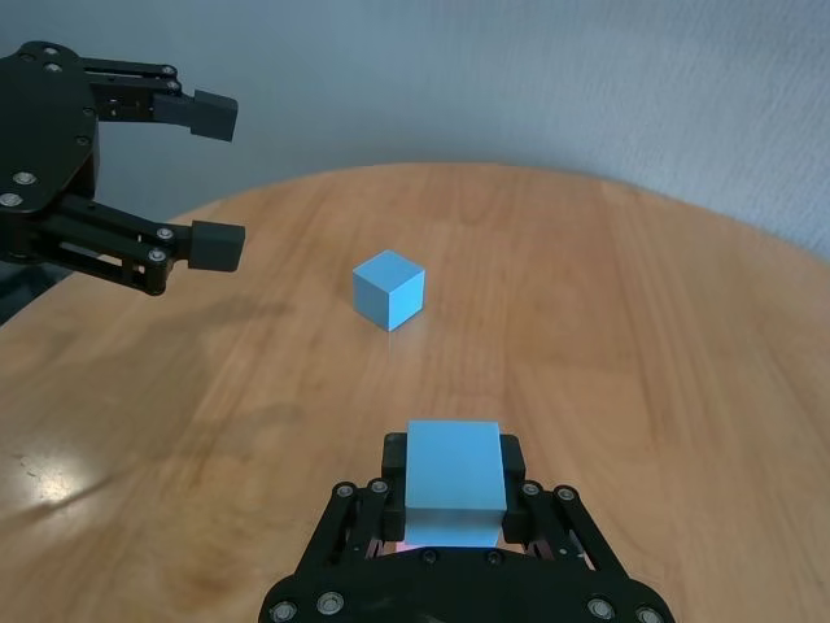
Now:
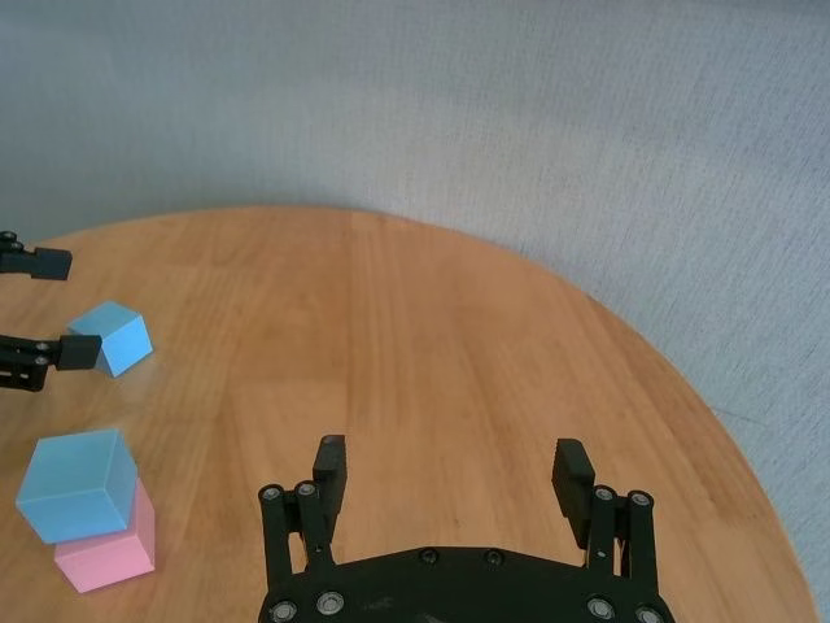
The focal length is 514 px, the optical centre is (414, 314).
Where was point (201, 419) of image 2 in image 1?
[487, 394]
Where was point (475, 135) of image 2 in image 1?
[795, 103]
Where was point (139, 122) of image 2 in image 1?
[373, 65]
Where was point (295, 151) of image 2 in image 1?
[544, 107]
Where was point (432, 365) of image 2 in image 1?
[737, 374]
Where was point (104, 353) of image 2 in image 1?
[388, 306]
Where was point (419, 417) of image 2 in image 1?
[737, 436]
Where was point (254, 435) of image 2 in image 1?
[549, 423]
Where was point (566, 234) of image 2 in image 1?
out of view
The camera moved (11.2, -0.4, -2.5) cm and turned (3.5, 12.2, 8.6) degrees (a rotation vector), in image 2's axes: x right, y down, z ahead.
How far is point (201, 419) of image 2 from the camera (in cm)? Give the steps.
Match in image 1: (487, 394)
Lens distortion: small
With the camera's turn undone = (487, 394) rotated by (-3.5, -12.2, -8.6) degrees = (391, 422)
Parallax in x = 391 - 201 = 190 px
Pixels from centre = 391 - 414 = -23 px
Depth = (focal length * move right - pixels from centre * move ahead) / parallax = (514 * 11.2 - (-23) * (-2.5)) / 190 = (5756.8 - 57.5) / 190 = 5699.3 / 190 = 30.0 cm
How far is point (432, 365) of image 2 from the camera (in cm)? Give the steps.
Match in image 1: (737, 374)
Lens distortion: small
With the camera's turn undone = (737, 374) rotated by (-3.5, -12.2, -8.6) degrees = (609, 362)
Parallax in x = 609 - 432 = 177 px
Pixels from centre = 609 - 414 = 195 px
Depth = (focal length * move right - pixels from centre * move ahead) / parallax = (514 * 11.2 - 195 * (-2.5)) / 177 = (5756.8 - (-487.5)) / 177 = 6244.3 / 177 = 35.3 cm
